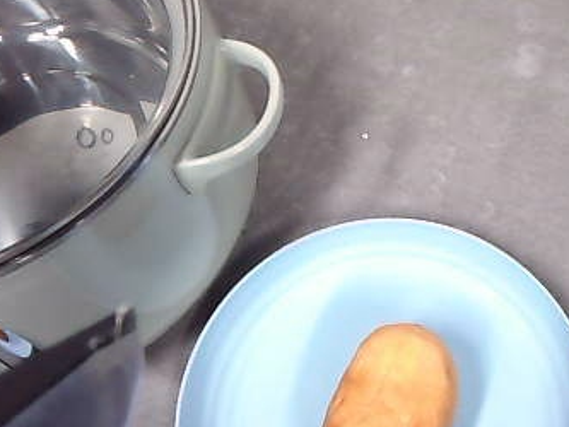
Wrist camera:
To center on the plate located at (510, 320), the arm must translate right.
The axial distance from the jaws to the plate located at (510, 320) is 23.0 cm.
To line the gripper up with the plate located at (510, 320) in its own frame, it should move 6.6 cm to the right and 13.9 cm down.
